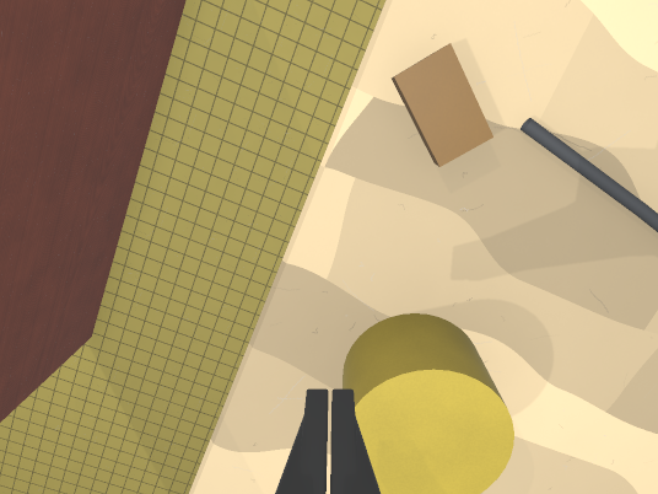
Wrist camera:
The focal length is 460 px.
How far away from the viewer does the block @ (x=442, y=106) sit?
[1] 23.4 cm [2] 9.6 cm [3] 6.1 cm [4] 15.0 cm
[4]
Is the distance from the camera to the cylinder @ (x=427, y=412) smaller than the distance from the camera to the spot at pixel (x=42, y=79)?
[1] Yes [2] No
[1]
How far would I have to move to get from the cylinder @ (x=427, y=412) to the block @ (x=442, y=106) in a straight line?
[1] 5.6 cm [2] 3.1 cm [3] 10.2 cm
[3]
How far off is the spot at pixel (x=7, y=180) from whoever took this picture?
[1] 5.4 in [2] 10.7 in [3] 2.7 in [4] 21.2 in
[4]
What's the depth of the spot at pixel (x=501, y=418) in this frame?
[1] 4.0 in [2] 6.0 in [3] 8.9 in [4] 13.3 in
[2]
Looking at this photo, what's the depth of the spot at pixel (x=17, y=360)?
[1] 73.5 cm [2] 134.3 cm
[1]
